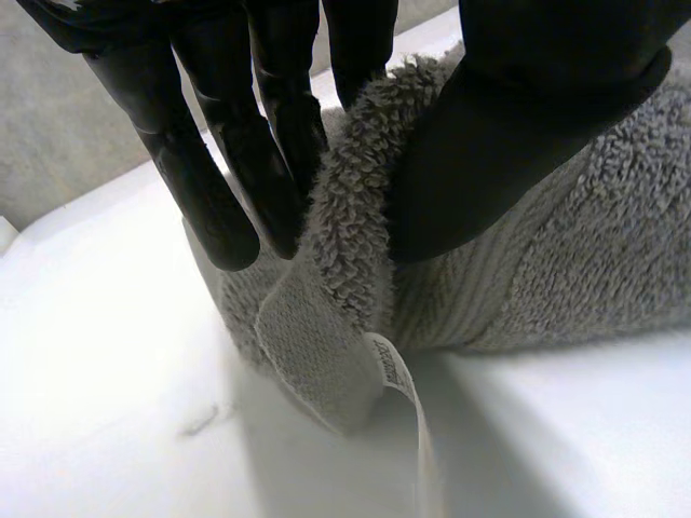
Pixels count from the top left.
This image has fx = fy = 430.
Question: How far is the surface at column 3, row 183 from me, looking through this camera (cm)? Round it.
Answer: 60 cm

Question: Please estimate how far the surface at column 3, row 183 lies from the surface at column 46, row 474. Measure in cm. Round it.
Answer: 58 cm

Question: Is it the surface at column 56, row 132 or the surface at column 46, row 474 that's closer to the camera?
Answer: The surface at column 46, row 474

